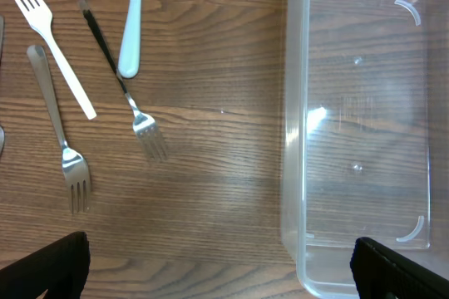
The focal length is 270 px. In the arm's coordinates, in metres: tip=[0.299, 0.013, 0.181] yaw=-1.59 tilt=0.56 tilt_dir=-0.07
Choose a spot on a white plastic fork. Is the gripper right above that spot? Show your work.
White plastic fork: pixel (35, 17)
Where the gripper would land: (215, 202)
Error right in the picture ≈ -0.201 m
Error up in the picture ≈ 0.198 m
Picture right, in the arm's axes = (cos(yaw), sin(yaw)) = (cos(-1.59), sin(-1.59)) = (-0.019, -1.000)
Picture up, in the arm's axes = (-sin(yaw), cos(yaw)) = (1.000, -0.019)
Move = error right * picture right + error up * picture up = -0.201 * (-0.019, -1.000) + 0.198 * (1.000, -0.019) = (0.202, 0.197) m
New position = tip + move = (0.299, 0.013) + (0.202, 0.197) = (0.501, 0.210) m
Distance to move = sqrt(0.202^2 + 0.197^2) = 0.282 m
Lined up (within 0.02 m)? 0.282 >= 0.02, so no
